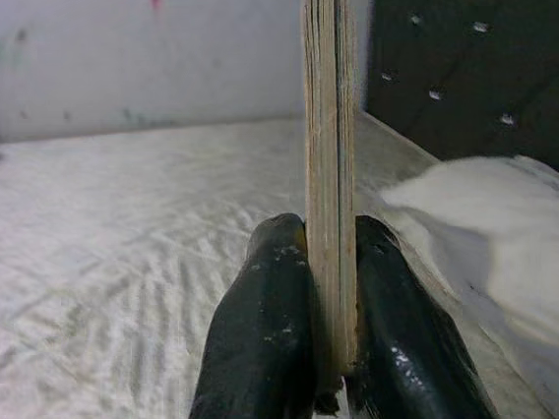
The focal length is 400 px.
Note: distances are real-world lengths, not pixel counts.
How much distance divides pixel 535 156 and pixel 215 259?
0.662 metres

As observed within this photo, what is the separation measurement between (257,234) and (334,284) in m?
0.023

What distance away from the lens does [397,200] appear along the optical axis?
0.738 meters

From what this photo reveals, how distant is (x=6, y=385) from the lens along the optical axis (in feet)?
1.699

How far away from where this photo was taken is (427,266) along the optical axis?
2.214ft

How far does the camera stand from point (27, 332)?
591mm

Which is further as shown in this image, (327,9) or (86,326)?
(86,326)

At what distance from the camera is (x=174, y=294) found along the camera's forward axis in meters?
0.649

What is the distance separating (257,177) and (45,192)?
1.646 ft

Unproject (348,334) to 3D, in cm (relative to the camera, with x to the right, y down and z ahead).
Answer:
(1.2, 2.1, 6.7)

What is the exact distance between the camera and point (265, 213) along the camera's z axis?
33.62 inches

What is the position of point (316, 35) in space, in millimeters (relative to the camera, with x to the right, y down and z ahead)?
(7, -34, 77)

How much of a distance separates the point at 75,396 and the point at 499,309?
548 mm

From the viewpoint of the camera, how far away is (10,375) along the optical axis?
0.531 m

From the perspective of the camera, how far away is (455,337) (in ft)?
0.196

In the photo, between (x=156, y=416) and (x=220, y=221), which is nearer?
(x=156, y=416)

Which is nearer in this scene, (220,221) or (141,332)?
(141,332)

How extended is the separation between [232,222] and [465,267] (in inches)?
17.70

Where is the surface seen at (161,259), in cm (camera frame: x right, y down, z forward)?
(-21.2, 9.0, 72.9)

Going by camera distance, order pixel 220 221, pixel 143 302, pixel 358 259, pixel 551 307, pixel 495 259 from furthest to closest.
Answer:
pixel 220 221 → pixel 143 302 → pixel 495 259 → pixel 551 307 → pixel 358 259

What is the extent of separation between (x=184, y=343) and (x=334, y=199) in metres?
0.548

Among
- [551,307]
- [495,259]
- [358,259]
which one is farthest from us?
[495,259]

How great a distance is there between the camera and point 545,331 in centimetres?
44.8
